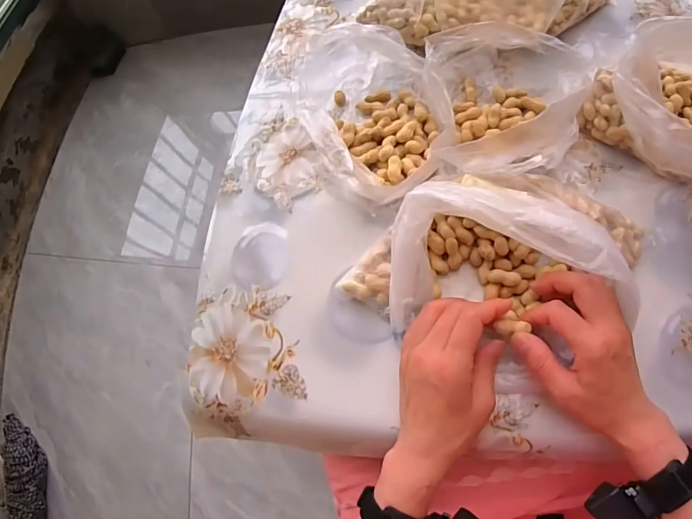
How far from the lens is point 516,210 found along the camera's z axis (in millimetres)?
326

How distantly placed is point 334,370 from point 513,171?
0.748ft

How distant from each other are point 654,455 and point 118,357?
1.153m

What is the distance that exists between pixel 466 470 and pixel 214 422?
25.2 cm

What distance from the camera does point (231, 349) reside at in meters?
0.428

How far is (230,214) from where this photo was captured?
1.550 ft

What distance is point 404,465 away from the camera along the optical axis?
1.082 ft

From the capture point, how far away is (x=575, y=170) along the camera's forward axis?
397 mm

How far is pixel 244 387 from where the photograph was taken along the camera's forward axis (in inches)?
16.20

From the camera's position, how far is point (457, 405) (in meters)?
0.317

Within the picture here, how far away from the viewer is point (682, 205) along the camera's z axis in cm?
36.6

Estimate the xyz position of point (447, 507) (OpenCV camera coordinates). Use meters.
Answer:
(0.091, 0.252, 0.422)

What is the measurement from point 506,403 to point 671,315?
0.169 meters

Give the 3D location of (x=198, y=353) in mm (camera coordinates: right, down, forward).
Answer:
(-146, 88, 436)

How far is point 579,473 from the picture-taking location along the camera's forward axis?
41.2 centimetres

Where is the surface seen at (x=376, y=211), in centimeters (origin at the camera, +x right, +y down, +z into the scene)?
(2.6, -4.3, 41.7)

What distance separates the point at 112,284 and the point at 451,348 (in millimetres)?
1097

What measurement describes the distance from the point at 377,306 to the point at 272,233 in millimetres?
128
